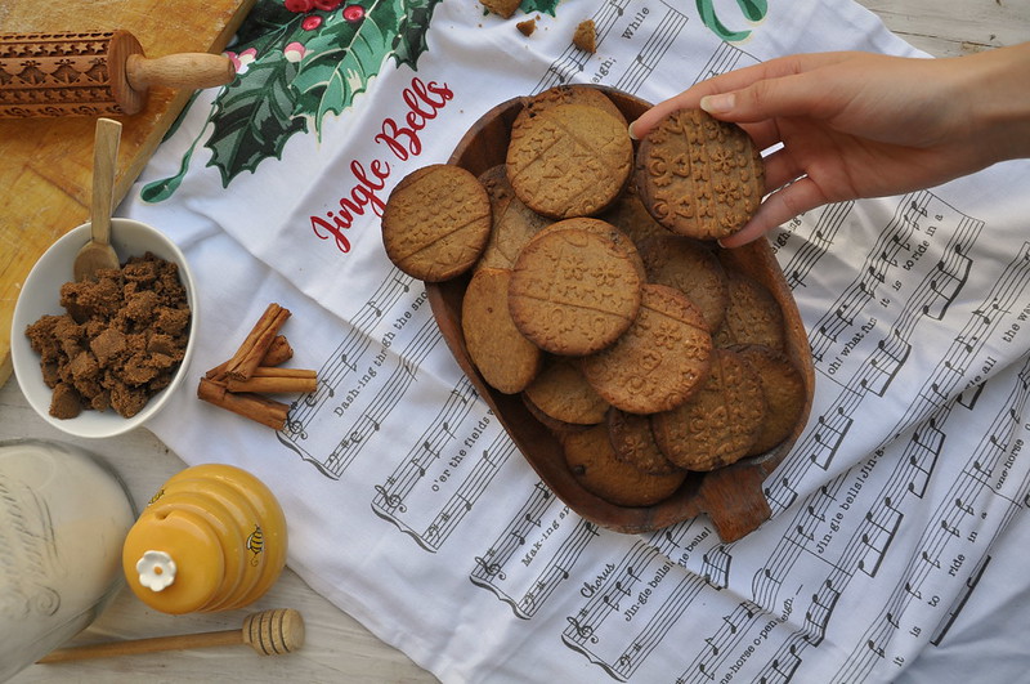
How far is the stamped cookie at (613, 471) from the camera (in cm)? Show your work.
Endpoints: (563, 438), (668, 498)
True size ~ 7.1 cm
Apparent size = sqrt((668 - 563)**2 + (498 - 438)**2) = 121 px
Focal length ~ 1160 px
Depth = focal length * true size / apparent size = 1160 * 7.1 / 121 = 68.1 cm
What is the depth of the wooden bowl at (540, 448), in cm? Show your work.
Endpoints: (448, 160), (814, 380)
True size ~ 25.0 cm
Apparent size = sqrt((814 - 448)**2 + (380 - 160)**2) = 427 px
Depth = focal length * true size / apparent size = 1160 * 25.0 / 427 = 67.9 cm
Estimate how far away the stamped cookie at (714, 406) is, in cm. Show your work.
Endpoints: (754, 368), (669, 462)
True size ~ 7.1 cm
Apparent size = sqrt((754 - 669)**2 + (462 - 368)**2) = 127 px
Depth = focal length * true size / apparent size = 1160 * 7.1 / 127 = 64.9 cm
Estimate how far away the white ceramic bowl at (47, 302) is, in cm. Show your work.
Endpoints: (113, 218), (112, 437)
True size ~ 13.0 cm
Apparent size = sqrt((113 - 112)**2 + (437 - 218)**2) = 219 px
Depth = focal length * true size / apparent size = 1160 * 13.0 / 219 = 68.9 cm
